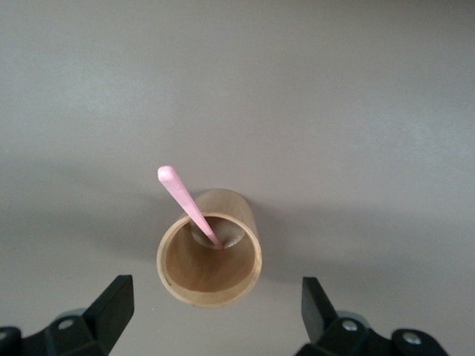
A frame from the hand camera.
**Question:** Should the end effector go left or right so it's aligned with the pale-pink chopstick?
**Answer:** left

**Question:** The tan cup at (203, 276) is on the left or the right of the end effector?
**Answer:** left

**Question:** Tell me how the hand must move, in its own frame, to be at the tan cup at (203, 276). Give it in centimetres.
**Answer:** left: 2.2, then down: 4.6, then forward: 10.6

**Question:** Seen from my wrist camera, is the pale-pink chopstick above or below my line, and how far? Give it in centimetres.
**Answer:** up: 6.2

